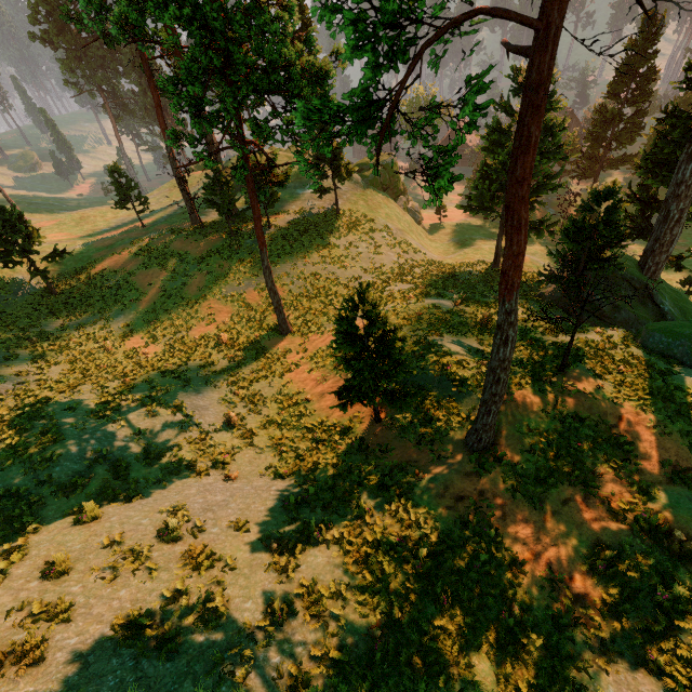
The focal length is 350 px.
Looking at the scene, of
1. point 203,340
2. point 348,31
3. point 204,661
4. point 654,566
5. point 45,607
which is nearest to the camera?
point 348,31

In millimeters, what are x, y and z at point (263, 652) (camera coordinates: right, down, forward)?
(-1607, 5956, 6723)

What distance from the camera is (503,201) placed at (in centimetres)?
2791

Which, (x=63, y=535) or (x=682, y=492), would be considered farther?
(x=682, y=492)

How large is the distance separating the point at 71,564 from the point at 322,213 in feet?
112

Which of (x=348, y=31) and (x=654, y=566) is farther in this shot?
(x=654, y=566)

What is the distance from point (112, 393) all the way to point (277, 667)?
47.1 feet

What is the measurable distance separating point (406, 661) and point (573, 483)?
7049mm

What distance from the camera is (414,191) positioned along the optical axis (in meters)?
71.9

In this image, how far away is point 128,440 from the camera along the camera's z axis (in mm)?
13758

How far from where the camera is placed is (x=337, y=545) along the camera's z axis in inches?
368

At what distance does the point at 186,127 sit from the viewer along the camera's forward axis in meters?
72.3

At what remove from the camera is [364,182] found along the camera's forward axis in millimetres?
41219

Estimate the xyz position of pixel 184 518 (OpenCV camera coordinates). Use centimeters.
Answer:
(-458, 489, 981)

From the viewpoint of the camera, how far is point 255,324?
24.6m

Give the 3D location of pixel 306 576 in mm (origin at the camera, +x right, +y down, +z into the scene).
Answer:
(-954, 5582, 8367)

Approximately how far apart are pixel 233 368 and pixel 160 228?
23.0 m

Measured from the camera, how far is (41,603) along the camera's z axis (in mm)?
6977

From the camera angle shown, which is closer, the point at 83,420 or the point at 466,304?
the point at 83,420

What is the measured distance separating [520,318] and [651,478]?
1044 centimetres

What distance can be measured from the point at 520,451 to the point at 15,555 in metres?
14.1

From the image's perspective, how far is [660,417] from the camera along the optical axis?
12000 millimetres

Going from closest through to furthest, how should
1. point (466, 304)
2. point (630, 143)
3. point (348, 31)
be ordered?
point (348, 31) → point (466, 304) → point (630, 143)
